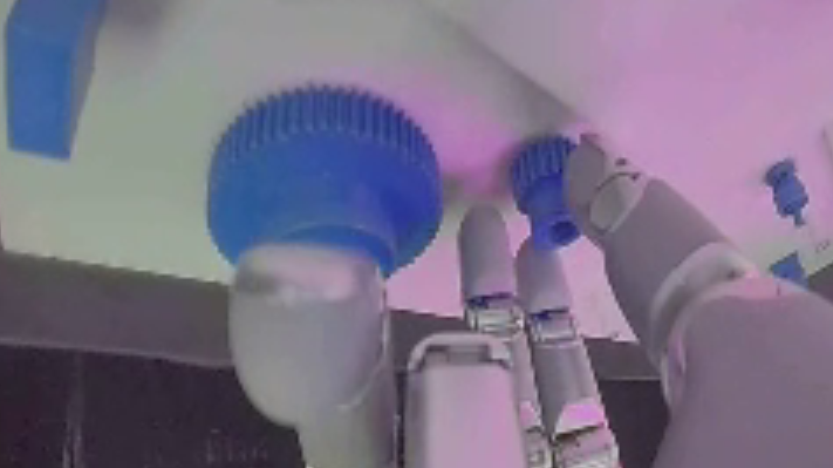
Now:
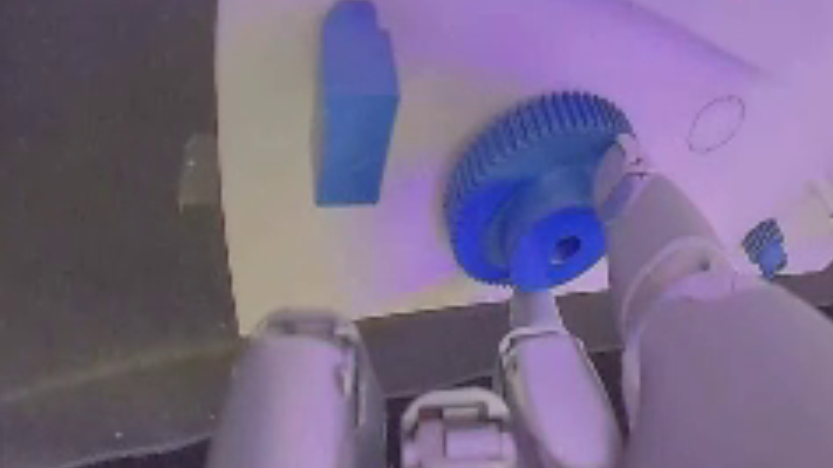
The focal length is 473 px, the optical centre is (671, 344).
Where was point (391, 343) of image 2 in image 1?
[161, 304]
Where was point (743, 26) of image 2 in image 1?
[553, 56]
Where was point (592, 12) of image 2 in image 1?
out of view
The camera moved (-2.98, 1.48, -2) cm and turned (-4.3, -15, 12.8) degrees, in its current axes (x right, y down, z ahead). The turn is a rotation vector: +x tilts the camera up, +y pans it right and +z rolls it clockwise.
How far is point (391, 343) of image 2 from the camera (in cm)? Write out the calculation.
Same point in image 1: (161, 304)
Lens distortion: too large to triangulate
Depth ≈ 16.1 cm
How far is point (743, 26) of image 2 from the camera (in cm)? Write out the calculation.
Same point in image 1: (553, 56)
Lens distortion: too large to triangulate
Depth ≈ 11.0 cm
